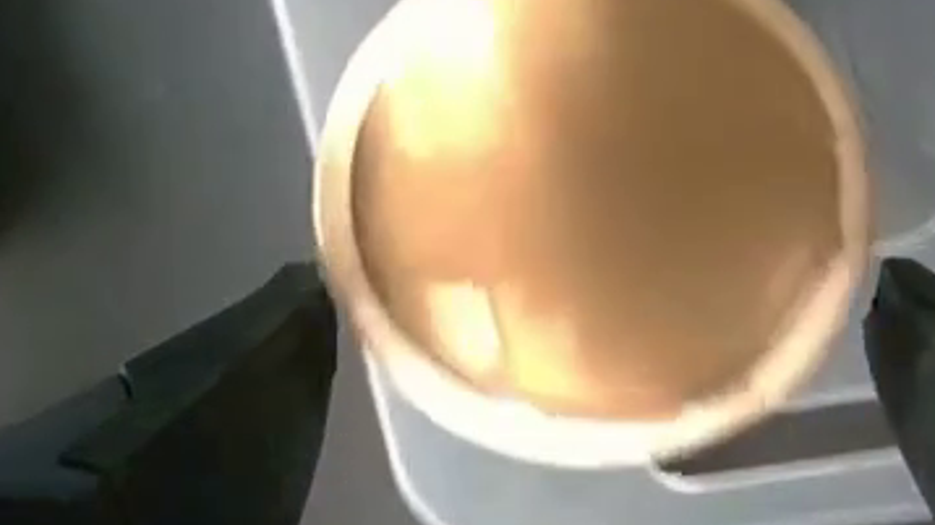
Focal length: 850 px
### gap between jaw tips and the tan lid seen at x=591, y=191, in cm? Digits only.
2.3

